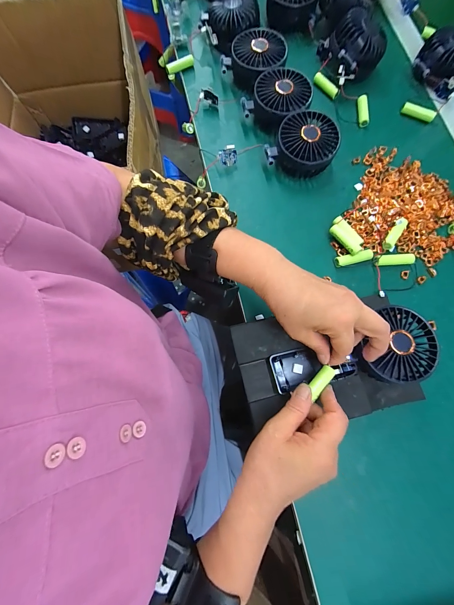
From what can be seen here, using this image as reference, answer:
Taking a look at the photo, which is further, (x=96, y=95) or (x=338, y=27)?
(x=96, y=95)

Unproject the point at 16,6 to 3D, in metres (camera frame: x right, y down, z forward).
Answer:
(-0.322, -0.453, 0.389)

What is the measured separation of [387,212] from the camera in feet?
1.199

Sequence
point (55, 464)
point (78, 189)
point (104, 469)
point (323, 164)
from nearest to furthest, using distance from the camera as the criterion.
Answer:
1. point (55, 464)
2. point (104, 469)
3. point (78, 189)
4. point (323, 164)

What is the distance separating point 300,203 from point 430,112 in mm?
257

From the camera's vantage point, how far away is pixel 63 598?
136 mm

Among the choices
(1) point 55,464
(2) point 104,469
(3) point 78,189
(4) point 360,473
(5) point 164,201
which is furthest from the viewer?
(4) point 360,473

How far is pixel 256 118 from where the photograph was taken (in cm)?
39.8

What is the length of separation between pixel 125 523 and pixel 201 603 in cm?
10.8

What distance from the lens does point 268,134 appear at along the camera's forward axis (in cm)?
40.4

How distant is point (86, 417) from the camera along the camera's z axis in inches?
6.83

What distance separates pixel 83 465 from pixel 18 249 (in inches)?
5.87

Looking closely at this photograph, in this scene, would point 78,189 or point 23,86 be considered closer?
point 78,189

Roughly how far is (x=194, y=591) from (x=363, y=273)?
0.383 m

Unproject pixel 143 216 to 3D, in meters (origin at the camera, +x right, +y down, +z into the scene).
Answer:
(-0.082, -0.085, 0.249)

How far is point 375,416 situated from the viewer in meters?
0.312

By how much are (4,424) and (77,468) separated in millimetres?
54

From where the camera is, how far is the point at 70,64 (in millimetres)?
472

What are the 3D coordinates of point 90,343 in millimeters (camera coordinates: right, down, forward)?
(-97, 29, 180)

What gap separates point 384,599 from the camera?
0.898 ft

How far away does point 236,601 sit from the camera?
0.205 metres

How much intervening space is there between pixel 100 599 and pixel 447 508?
357 millimetres

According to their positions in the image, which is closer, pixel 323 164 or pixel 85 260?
pixel 85 260
